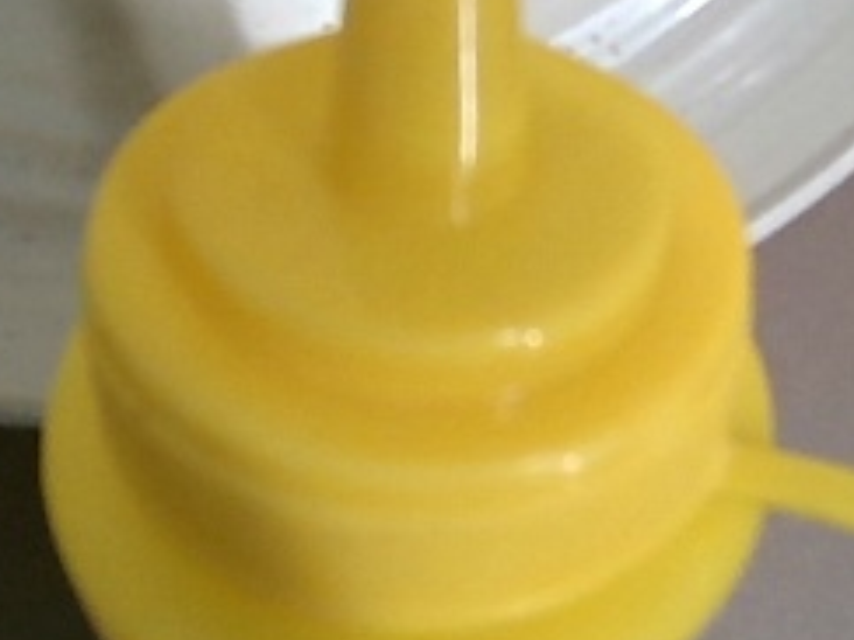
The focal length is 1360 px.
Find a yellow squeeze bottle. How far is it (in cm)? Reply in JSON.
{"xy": [411, 386], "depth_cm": 8.9}
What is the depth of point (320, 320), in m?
0.090
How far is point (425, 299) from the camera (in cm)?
9.1
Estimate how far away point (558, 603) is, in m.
0.095
